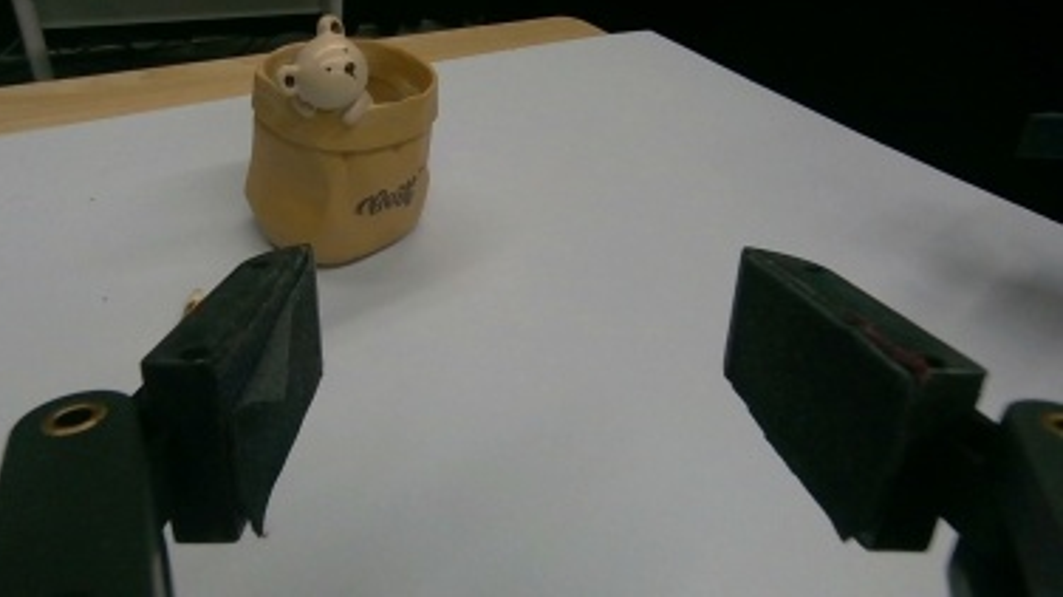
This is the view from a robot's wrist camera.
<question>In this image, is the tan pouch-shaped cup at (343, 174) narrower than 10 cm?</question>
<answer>yes</answer>
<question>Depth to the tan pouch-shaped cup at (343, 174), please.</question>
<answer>It's roughly 25.0 cm from the lens.</answer>
